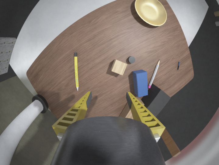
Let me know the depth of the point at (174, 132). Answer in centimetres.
138.8 cm

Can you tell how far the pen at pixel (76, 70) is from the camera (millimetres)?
262 mm

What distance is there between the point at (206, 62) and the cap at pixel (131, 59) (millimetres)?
1986 mm

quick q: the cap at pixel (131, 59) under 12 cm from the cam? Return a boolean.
false

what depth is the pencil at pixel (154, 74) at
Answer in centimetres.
27.8 cm

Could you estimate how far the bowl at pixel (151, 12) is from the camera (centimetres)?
21.2 cm

